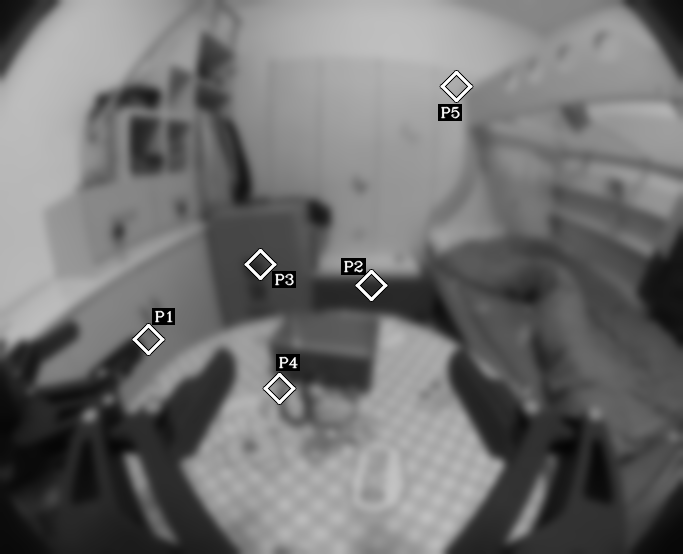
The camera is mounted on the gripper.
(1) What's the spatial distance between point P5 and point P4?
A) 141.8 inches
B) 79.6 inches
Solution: B
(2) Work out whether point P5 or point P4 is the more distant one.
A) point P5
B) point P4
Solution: A
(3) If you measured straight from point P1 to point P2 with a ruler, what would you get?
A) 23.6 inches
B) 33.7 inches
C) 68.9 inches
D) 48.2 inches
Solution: D
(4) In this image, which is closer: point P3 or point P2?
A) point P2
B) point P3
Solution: B
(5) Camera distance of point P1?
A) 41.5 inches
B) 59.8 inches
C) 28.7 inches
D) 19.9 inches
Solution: C
